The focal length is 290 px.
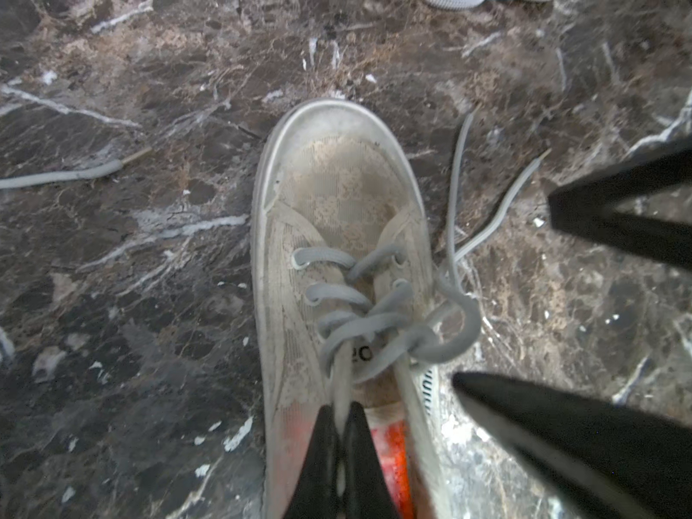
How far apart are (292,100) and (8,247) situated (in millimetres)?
181

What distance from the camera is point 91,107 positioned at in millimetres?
173

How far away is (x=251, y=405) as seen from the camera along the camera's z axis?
0.516 feet

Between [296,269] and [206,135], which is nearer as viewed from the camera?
[296,269]

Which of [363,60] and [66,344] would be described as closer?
[66,344]

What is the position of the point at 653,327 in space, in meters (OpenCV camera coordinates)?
(0.216, 0.044, 0.215)

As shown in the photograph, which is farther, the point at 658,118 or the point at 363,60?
the point at 658,118

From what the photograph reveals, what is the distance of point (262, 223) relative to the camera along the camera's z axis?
0.127 meters

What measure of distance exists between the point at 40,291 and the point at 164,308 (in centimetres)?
6.3

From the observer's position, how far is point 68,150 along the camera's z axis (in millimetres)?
165

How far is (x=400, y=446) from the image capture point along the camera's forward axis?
9.8 cm

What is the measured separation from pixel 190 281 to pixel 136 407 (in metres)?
0.064

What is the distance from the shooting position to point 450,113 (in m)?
0.223

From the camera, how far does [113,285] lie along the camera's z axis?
0.511ft

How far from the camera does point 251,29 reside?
0.205m

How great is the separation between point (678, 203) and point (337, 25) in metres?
0.303

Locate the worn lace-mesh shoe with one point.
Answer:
(341, 202)

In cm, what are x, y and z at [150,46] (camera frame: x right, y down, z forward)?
(-13.2, -13.5, 18.8)
